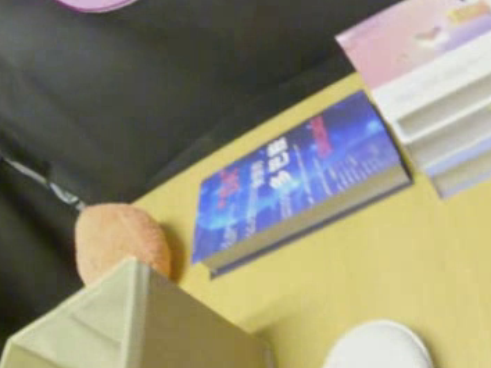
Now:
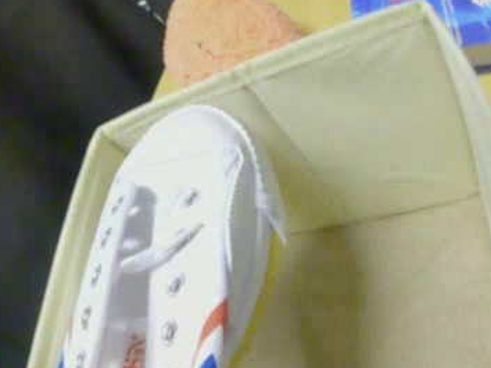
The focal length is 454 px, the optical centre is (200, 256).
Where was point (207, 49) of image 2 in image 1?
[95, 264]
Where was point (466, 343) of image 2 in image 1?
out of view
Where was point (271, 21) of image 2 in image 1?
[136, 236]
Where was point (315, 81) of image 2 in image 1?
[92, 310]
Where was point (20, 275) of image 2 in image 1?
out of view
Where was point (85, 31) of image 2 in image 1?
[30, 236]
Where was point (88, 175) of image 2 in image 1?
out of view
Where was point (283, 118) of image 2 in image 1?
[88, 330]
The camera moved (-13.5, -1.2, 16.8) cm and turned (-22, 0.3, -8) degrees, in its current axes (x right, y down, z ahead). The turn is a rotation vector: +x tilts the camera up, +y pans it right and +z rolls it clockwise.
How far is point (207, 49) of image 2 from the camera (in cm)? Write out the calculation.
In image 1: (95, 264)
Lens distortion: too large to triangulate
Depth by eye ≈ 38.2 cm
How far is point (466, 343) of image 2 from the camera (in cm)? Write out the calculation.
In image 1: out of view, so can't triangulate
Depth by eye ≈ 20.9 cm
